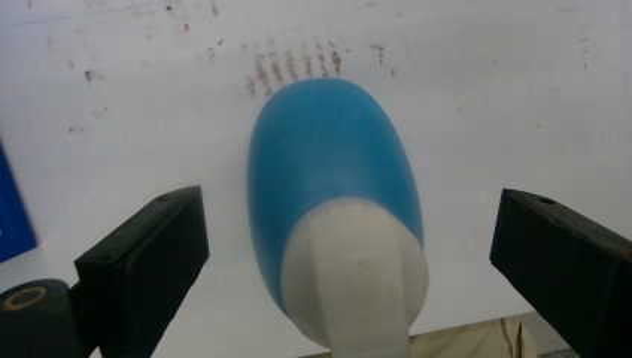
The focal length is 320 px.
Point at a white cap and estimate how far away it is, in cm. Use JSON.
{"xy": [354, 273], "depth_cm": 6.3}
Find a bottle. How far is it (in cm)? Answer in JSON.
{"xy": [334, 209], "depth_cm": 7.2}
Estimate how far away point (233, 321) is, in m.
0.271
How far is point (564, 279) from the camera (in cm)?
7.1
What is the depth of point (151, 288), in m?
0.069
